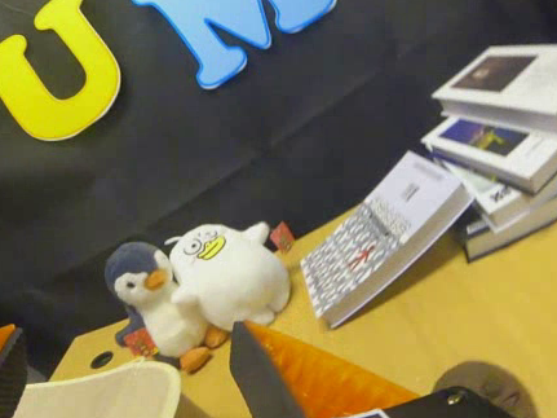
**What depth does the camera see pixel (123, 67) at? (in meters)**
about 0.773m

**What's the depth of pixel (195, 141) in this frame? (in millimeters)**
about 841mm

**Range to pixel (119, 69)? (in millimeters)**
about 774mm

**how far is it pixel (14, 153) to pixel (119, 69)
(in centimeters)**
about 32.6cm

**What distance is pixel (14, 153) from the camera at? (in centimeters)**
about 79.4cm

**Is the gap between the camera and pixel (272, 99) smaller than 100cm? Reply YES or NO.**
YES

